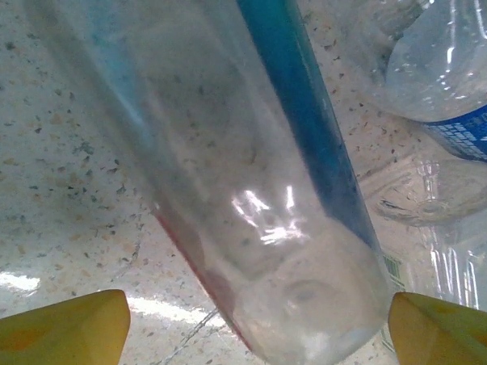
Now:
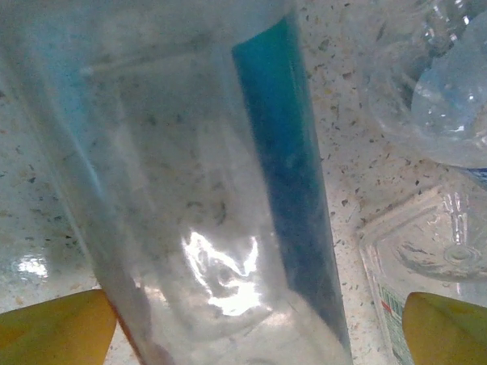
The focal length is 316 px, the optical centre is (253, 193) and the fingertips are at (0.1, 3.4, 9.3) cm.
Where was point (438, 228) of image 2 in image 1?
[411, 188]
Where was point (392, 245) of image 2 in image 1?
[372, 204]
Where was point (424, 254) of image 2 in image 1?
[401, 210]
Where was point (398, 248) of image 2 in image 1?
[378, 206]
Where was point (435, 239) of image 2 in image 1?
[410, 198]
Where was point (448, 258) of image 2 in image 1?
[421, 212]
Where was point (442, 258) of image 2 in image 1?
[416, 212]
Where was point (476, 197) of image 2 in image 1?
[444, 162]
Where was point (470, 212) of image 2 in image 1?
[440, 174]
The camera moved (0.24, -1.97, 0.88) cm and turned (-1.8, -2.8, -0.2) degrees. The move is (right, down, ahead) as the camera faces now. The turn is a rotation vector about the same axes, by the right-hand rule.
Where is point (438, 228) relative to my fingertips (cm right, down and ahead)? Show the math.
Match in image 1: (411, 188)
Lens distortion: small
Corrected for the turn = (411, 188) rotated by (1.8, 2.8, 0.2) degrees = (431, 178)
Disparity in y = 178 - 228 = -50 px
Pixels from centre = 178 - 193 = -15 px
Depth = (focal length × move down - pixels from centre × move ahead) / disparity = (316 × (-1.97) - (-15) × 0.88) / (-50) = (-622.52 - (-13.2)) / (-50) = -609.32 / (-50) = 12.2 cm
Right of the camera = (x - centre x) × depth / focal length = (438 - 253) × 12.2 / 316 = 7.1 cm
Down from the camera = (y - centre y) × depth / focal length = (228 - 193) × 12.2 / 316 = 1.4 cm
From the fingertips = (right, down, depth) - fingertips = (7.1, 1.4, 12.2) - (0.1, 3.4, 9.3) = (7.0, -2.0, 2.9) cm
Would closing now pinch that exact spot? no
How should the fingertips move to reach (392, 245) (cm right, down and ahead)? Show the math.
Match in image 1: (372, 204)
Lens distortion: small
Corrected for the turn = (372, 204) rotated by (1.8, 2.8, 0.2) degrees = (390, 195)
Disparity in y = 195 - 245 = -50 px
Pixels from centre = 195 - 193 = 2 px
Depth = (focal length × move down - pixels from centre × move ahead) / disparity = (316 × (-1.97) - 2 × 0.88) / (-50) = (-622.52 - 1.76) / (-50) = -624.28 / (-50) = 12.5 cm
Right of the camera = (x - centre x) × depth / focal length = (392 - 253) × 12.5 / 316 = 5.5 cm
Down from the camera = (y - centre y) × depth / focal length = (245 - 193) × 12.5 / 316 = 2.1 cm
From the fingertips = (right, down, depth) - fingertips = (5.5, 2.1, 12.5) - (0.1, 3.4, 9.3) = (5.4, -1.3, 3.2) cm
Would closing now pinch that exact spot? no
